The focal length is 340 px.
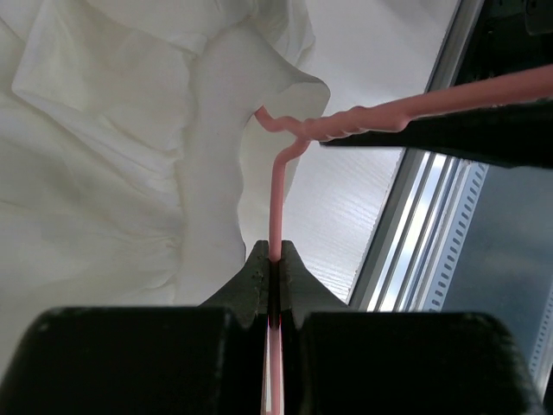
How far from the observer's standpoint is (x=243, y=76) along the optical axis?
0.711 feet

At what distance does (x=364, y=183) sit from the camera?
31.3 centimetres

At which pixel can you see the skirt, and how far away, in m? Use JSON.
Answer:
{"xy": [104, 156], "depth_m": 0.191}

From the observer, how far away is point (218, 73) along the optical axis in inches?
8.48

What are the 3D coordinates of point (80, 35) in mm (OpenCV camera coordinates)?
(-107, -93, 183)

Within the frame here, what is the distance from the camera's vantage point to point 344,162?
11.69 inches

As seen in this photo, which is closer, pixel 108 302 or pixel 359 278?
pixel 108 302

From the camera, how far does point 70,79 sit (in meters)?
0.183

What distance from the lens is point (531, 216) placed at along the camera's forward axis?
1.702 ft

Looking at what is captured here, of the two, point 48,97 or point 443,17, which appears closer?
point 48,97

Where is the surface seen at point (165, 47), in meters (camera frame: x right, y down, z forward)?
(-0.067, -0.096, 0.202)

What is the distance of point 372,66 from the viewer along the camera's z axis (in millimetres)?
304

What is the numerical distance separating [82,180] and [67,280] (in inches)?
2.29

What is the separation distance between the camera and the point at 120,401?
0.029 metres

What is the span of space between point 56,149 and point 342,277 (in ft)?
0.786

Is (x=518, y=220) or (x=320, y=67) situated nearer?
(x=320, y=67)

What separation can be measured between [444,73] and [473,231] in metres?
0.200

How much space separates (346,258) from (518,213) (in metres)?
0.348
